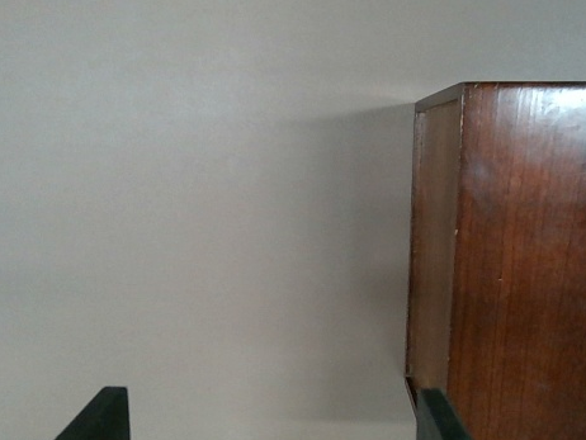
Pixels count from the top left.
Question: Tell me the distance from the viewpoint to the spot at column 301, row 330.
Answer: Approximately 62.2 cm.

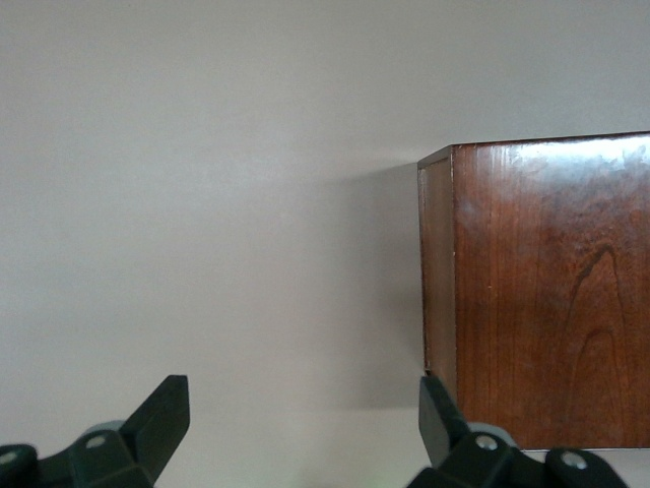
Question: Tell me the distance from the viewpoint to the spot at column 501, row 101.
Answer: Approximately 59.3 cm.

